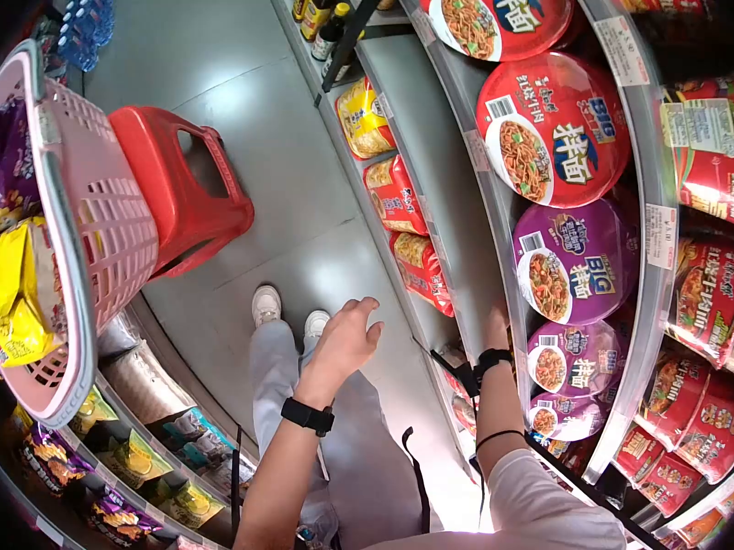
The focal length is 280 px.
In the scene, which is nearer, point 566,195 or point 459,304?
point 566,195

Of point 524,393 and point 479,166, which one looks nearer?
point 479,166

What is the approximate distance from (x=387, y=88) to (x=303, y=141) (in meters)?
0.484

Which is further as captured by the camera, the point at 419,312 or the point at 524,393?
the point at 419,312

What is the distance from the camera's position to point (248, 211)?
0.768 m

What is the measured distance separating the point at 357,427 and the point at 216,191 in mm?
805

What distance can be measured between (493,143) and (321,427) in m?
0.376

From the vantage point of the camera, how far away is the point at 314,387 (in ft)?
0.912

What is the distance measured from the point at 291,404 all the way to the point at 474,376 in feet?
1.007

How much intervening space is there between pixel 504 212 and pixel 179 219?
48.2 centimetres

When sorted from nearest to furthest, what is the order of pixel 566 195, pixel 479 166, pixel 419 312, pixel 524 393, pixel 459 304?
1. pixel 566 195
2. pixel 479 166
3. pixel 524 393
4. pixel 459 304
5. pixel 419 312

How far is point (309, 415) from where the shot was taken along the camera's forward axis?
9.88 inches

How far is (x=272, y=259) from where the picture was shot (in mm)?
875

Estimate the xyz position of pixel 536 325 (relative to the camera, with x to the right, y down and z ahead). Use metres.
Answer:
(0.293, 0.090, 0.421)

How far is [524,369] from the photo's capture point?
44.2 centimetres

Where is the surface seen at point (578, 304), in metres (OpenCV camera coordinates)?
(0.293, 0.043, 0.309)

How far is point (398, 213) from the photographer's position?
64.9 centimetres

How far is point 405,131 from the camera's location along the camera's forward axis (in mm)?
471

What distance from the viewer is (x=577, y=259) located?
295mm

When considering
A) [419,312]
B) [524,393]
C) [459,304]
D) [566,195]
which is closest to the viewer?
[566,195]

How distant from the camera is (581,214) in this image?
272mm

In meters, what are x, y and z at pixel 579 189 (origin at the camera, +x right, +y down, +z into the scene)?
(0.245, -0.098, 0.247)

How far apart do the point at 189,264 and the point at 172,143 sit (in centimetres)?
38.3
